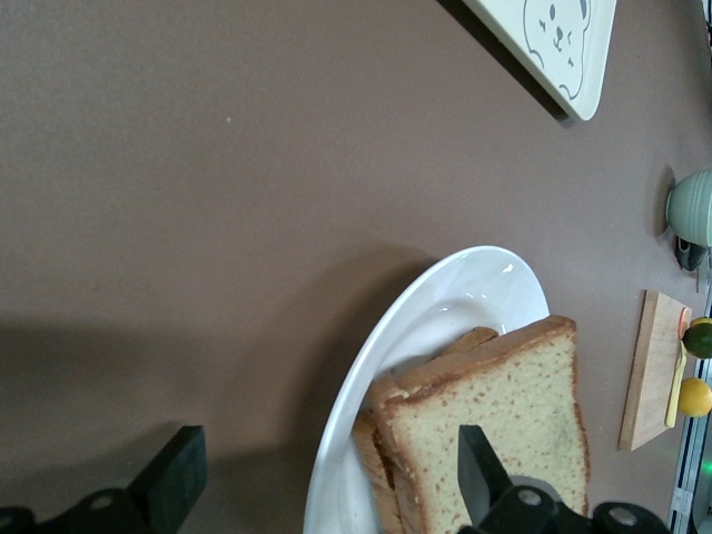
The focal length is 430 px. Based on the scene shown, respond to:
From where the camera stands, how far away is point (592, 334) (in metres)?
0.475

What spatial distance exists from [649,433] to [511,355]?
27.20 inches

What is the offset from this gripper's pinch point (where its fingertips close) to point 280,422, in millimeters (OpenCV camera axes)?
(-24, 3, 24)

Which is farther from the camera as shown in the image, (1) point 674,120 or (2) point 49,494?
(1) point 674,120

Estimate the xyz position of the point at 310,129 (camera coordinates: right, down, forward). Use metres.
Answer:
(-0.021, -0.060, 0.183)

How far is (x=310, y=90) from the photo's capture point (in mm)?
181

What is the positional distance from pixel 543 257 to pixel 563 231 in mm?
45

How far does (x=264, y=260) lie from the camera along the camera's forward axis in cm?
17.4

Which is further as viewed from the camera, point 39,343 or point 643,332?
point 643,332

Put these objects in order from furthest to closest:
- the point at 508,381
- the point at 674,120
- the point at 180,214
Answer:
1. the point at 674,120
2. the point at 508,381
3. the point at 180,214

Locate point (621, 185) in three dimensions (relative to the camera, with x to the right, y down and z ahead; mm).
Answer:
(299, -99, 488)

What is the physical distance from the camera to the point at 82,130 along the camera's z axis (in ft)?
0.412

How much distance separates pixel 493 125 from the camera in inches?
11.15

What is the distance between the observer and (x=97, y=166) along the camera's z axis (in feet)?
0.424

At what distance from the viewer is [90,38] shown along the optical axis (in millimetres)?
125

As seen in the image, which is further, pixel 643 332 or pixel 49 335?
pixel 643 332

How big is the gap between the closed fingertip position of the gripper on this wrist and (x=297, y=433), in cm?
3.7

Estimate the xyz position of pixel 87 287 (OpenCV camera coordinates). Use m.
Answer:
(-0.083, 0.005, 0.131)

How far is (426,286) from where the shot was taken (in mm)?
198

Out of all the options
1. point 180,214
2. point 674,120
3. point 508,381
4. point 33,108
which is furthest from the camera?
point 674,120

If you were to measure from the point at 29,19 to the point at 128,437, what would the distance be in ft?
0.417

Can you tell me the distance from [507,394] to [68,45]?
21.3 cm

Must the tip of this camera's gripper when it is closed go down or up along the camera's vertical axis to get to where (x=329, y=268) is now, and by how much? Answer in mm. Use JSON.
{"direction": "up", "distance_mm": 64}

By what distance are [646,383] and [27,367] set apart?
76.0 cm

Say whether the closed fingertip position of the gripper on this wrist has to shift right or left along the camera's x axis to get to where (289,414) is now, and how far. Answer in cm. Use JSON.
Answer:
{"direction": "left", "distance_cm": 2.1}

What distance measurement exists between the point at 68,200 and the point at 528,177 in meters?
0.299

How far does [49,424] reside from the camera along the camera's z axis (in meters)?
0.128
